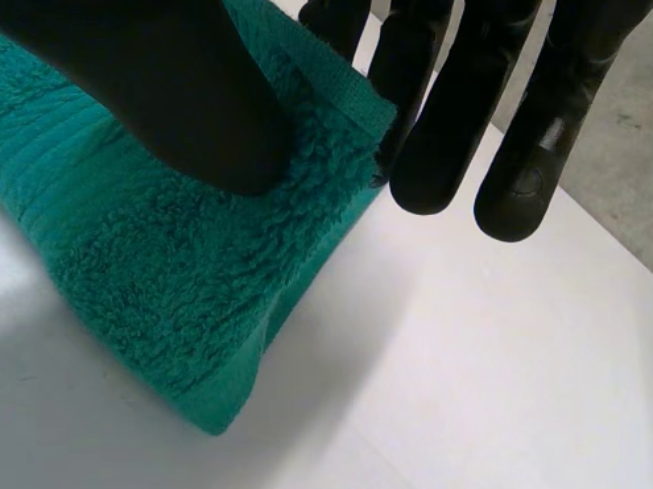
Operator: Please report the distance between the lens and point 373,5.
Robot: 658 millimetres
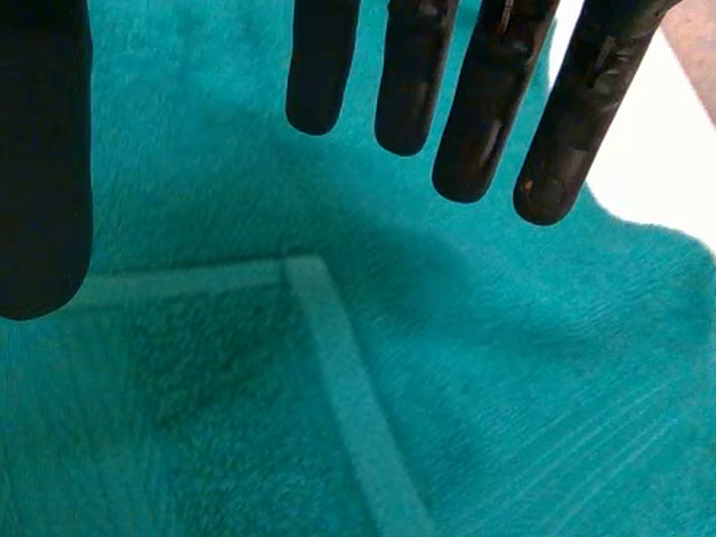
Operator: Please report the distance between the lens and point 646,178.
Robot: 473 millimetres
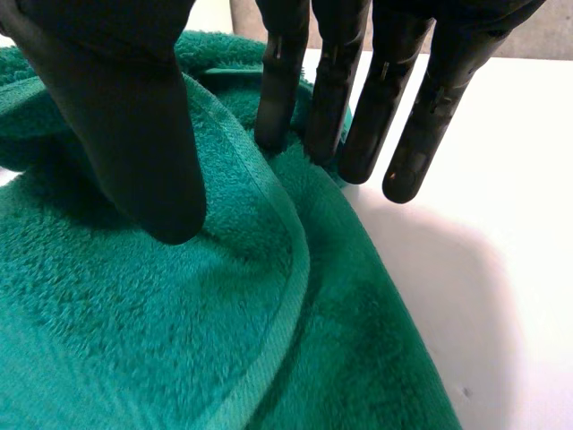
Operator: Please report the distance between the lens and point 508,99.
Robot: 425 millimetres
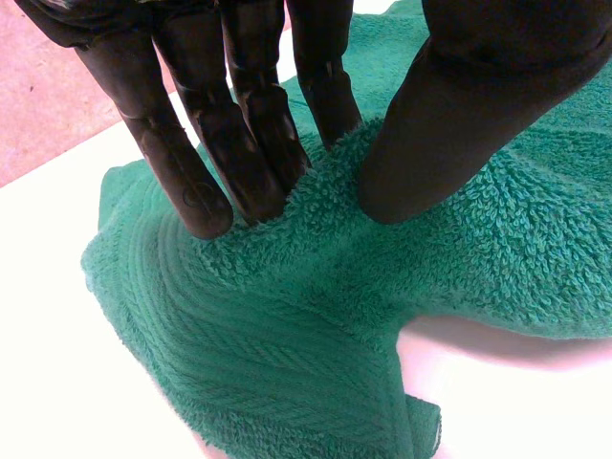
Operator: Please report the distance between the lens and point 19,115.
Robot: 564 millimetres
